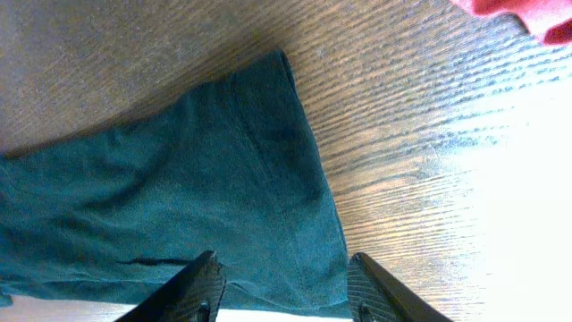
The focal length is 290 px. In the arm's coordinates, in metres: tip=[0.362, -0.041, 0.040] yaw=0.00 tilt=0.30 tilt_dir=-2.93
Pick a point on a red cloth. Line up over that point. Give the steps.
Red cloth: at (537, 13)
Where the gripper would land: (311, 195)
Gap right in the picture ≈ 0.060 m
Gap up in the picture ≈ 0.074 m
Picture right, in the arm's axes = (cos(yaw), sin(yaw)) = (cos(0.00), sin(0.00)) = (1.000, 0.000)
Picture up, in the arm's axes = (-sin(yaw), cos(yaw)) = (0.000, 1.000)
Move = gap right × picture right + gap up × picture up = 0.060 × (1.000, 0.000) + 0.074 × (0.000, 1.000) = (0.060, 0.074) m
Goal = tip + move = (0.362, -0.041) + (0.060, 0.074) = (0.422, 0.033) m
Length of the move = √(0.060² + 0.074²) = 0.095 m
Lined up before the move (within 0.02 m)? 0.095 ≥ 0.02, so no
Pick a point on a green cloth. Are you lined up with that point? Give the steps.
Green cloth: at (197, 180)
Where the gripper would land: (311, 195)
Gap right in the picture ≈ -0.055 m
Gap up in the picture ≈ 0.000 m
Picture right, in the arm's axes = (cos(yaw), sin(yaw)) = (cos(0.00), sin(0.00)) = (1.000, 0.000)
Picture up, in the arm's axes = (-sin(yaw), cos(yaw)) = (0.000, 1.000)
Move = gap right × picture right + gap up × picture up = -0.055 × (1.000, 0.000) + 0.000 × (0.000, 1.000) = (-0.055, 0.000) m
Goal = tip + move = (0.362, -0.041) + (-0.055, 0.000) = (0.307, -0.041) m
Length of the move = √((-0.055)² + 0.000²) = 0.055 m
Lined up (within 0.02 m)? 0.055 ≥ 0.02, so no
